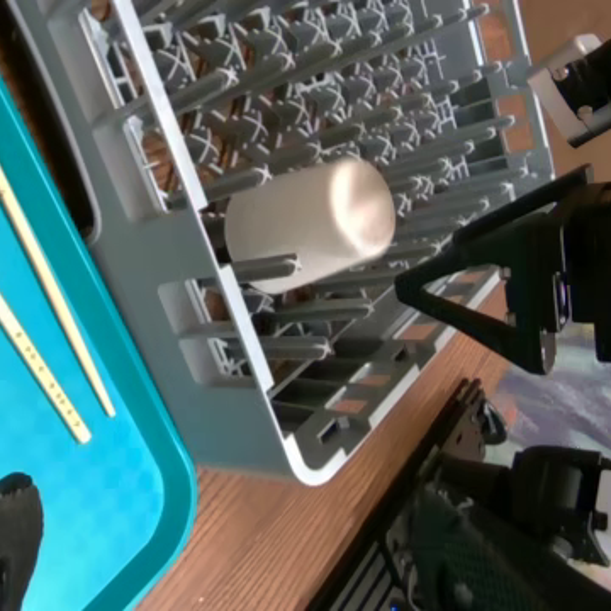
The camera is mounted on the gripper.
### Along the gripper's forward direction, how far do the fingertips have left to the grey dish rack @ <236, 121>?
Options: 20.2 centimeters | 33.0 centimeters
33.0 centimeters

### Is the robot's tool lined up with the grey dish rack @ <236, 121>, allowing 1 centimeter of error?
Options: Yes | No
No

